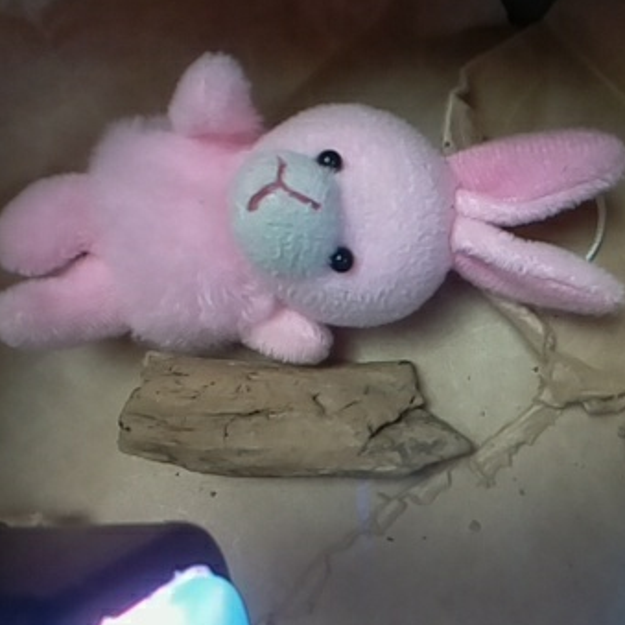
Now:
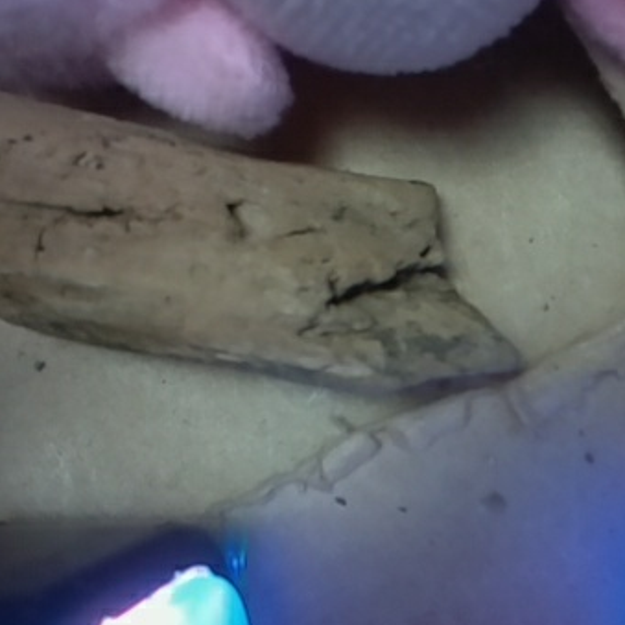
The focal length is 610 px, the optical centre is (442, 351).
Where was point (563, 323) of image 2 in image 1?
[494, 420]
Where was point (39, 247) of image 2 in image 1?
[225, 434]
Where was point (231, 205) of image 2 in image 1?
[314, 397]
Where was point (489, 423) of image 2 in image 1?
[462, 482]
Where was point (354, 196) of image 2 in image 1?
[372, 379]
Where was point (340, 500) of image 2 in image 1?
[389, 539]
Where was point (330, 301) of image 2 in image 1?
[371, 436]
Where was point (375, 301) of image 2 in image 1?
[391, 430]
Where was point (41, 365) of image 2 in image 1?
[213, 493]
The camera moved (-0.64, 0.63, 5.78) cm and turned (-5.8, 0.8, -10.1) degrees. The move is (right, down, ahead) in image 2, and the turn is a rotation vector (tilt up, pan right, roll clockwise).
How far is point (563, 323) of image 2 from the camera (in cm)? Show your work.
Match in image 1: (494, 420)
Lens distortion: small
Corrected for the turn = (494, 420) rotated by (5.8, -0.8, 10.1) degrees = (478, 365)
Disparity in x = 478 - 563 = -85 px
Pixels from centre = 478 - 442 = 36 px
Depth = (focal length * move right - pixels from centre * move ahead) / disparity = (610 * (-0.64) - 36 * 5.78) / (-85) = (-390.4 - 208.08) / (-85) = -598.48 / (-85) = 7.0 cm
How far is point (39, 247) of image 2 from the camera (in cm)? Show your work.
Match in image 1: (225, 434)
Lens distortion: too large to triangulate
Depth ~ 5.3 cm
